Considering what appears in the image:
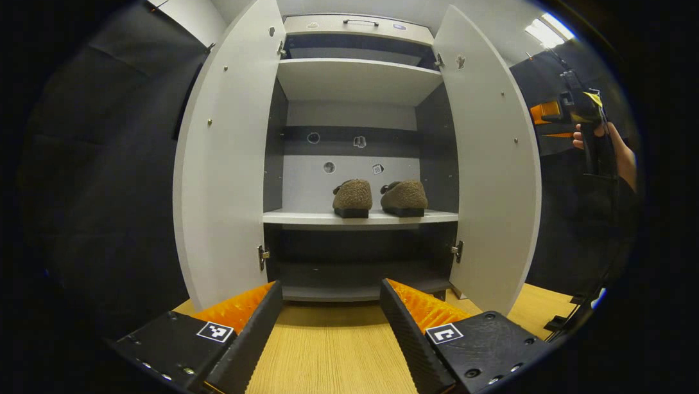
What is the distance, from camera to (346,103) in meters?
0.66

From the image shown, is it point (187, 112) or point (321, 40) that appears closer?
point (187, 112)

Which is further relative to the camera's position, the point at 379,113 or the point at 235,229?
the point at 379,113

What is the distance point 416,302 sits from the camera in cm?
11.0

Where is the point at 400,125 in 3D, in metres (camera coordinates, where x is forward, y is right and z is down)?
(0.687, 0.186, -0.291)

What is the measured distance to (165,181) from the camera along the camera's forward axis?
52.8 centimetres

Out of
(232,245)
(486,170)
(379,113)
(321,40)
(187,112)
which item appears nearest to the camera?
(187,112)

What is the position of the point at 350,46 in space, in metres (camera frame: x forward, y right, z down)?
(0.490, 0.012, -0.545)

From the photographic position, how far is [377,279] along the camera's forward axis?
53.9 centimetres

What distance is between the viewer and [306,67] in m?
0.44

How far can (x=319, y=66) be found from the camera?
0.43 metres

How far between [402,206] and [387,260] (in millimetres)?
371

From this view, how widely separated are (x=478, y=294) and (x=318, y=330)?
0.40 m

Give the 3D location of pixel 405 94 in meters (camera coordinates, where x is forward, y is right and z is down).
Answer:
(0.572, 0.188, -0.376)

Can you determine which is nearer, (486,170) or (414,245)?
(486,170)

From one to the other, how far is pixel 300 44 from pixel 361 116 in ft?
1.20

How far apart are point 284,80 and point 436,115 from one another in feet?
1.53

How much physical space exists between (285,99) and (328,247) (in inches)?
23.71

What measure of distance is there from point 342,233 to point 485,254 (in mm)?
469

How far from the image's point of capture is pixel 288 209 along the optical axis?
0.69m

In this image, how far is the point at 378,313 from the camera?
1.677 ft

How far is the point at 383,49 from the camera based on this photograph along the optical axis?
49.8 cm

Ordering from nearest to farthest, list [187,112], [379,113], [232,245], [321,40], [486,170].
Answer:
1. [187,112]
2. [232,245]
3. [486,170]
4. [321,40]
5. [379,113]
